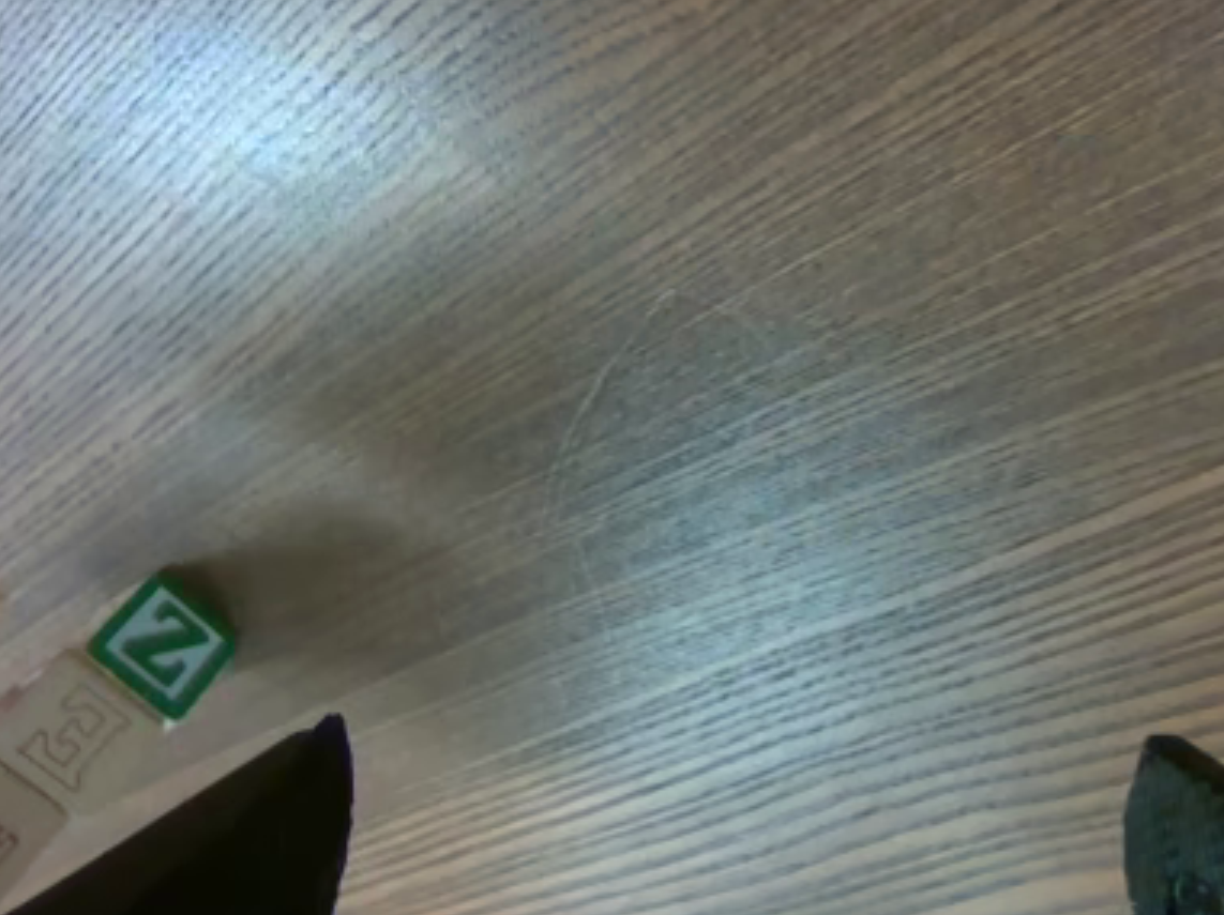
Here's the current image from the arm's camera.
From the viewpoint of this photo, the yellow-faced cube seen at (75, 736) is 24.0 cm away.
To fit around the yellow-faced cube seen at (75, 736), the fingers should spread 3.4 cm.
